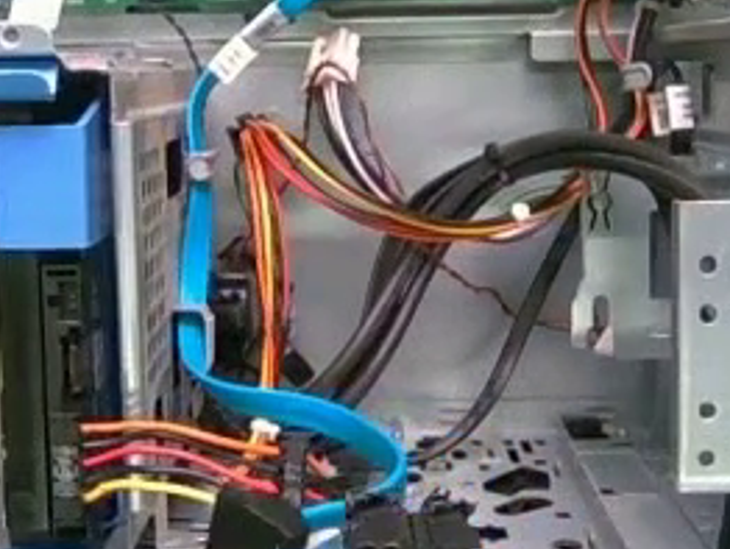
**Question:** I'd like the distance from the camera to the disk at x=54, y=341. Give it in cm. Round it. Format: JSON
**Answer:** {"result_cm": 24}

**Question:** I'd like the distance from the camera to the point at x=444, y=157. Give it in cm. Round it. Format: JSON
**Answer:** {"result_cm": 38}

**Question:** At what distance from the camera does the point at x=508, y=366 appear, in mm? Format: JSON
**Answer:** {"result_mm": 377}

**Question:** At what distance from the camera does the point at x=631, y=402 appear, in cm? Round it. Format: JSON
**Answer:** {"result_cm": 40}

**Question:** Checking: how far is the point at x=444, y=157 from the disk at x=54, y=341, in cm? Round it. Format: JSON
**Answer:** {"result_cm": 18}

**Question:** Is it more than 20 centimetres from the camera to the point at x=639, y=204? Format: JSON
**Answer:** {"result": true}

